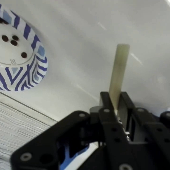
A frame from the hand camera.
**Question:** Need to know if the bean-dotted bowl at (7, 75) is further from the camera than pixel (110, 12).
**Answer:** yes

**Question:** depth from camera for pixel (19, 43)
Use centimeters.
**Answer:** Around 24.7 cm.

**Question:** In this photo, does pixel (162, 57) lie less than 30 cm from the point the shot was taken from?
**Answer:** yes

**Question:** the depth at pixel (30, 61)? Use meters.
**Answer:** Its depth is about 0.267 m.

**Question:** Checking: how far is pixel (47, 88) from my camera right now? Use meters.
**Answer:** Roughly 0.324 m from the viewpoint.

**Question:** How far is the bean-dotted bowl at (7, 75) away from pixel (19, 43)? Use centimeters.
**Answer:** Roughly 6.5 cm.

